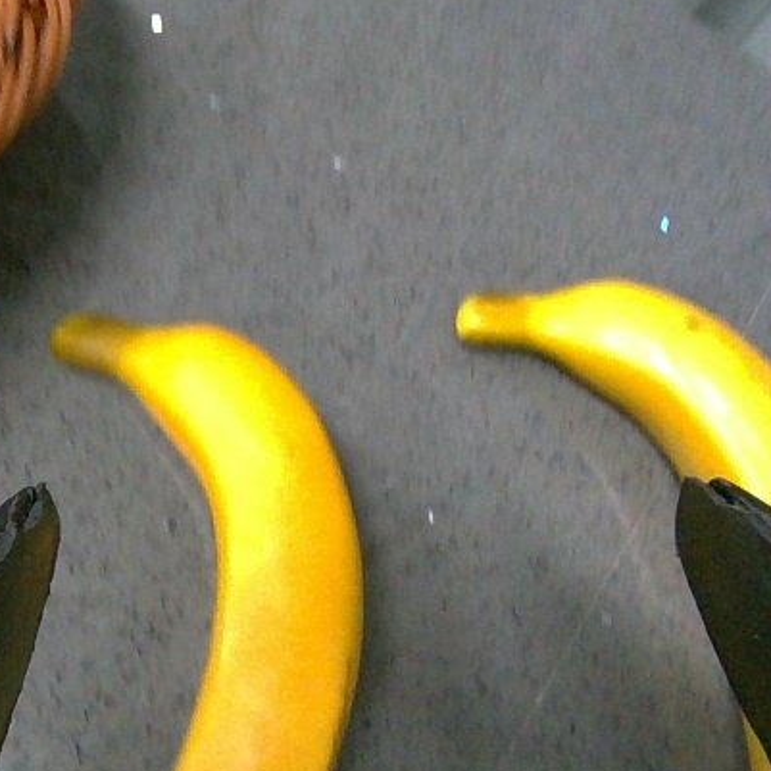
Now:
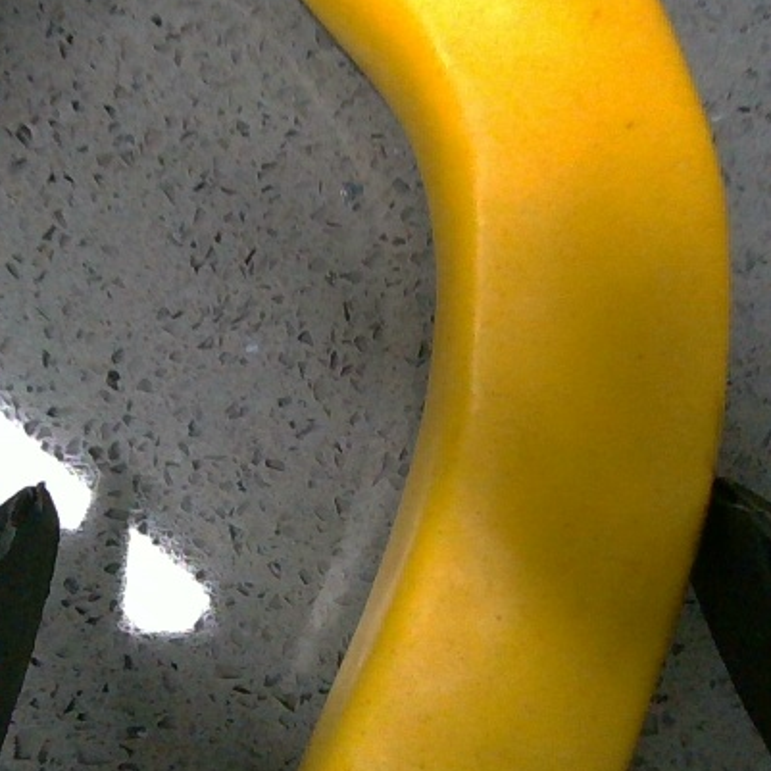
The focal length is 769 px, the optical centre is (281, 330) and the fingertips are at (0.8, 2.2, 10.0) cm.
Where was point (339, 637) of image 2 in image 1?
out of view
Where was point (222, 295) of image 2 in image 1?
[86, 588]
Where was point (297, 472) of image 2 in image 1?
[124, 707]
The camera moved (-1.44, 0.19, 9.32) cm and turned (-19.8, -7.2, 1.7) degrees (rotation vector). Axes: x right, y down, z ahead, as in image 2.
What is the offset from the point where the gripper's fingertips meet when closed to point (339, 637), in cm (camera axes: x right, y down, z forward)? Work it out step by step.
In image 1: out of view, so can't triangulate
Estimated depth ~ 12.1 cm
Right of the camera = (x - centre x) * depth / focal length = (339 - 281) * 12.1 / 769 = 0.9 cm
Down from the camera = (y - centre y) * depth / focal length = (637 - 330) * 12.1 / 769 = 4.8 cm
Offset = (right, down, depth) - fingertips = (0.9, 4.8, 12.1) - (0.8, 2.2, 10.0) = (0.1, 2.6, 2.1) cm
Between the fingers? no
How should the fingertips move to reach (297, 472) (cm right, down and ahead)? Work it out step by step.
In image 1: (124, 707)
Lens distortion: too large to triangulate
Estimated depth ~ 12.4 cm
Right of the camera = (x - centre x) * depth / focal length = (297 - 281) * 12.4 / 769 = 0.3 cm
Down from the camera = (y - centre y) * depth / focal length = (472 - 330) * 12.4 / 769 = 2.3 cm
Offset = (right, down, depth) - fingertips = (0.3, 2.3, 12.4) - (0.8, 2.2, 10.0) = (-0.5, 0.1, 2.4) cm
Between the fingers? no
